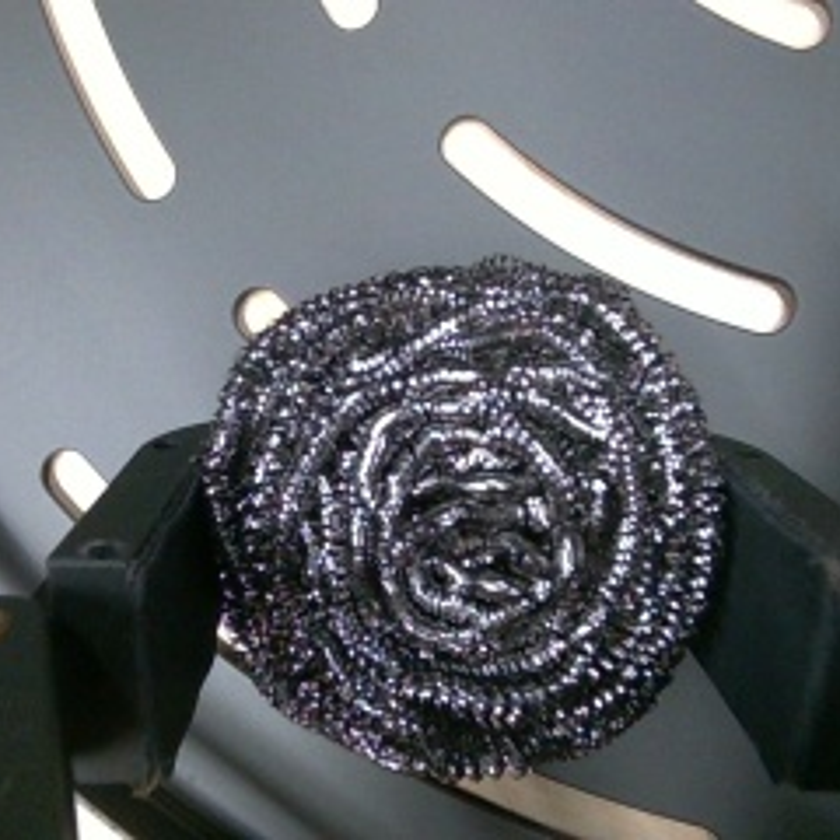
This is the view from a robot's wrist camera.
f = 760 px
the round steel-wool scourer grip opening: 1.8 in
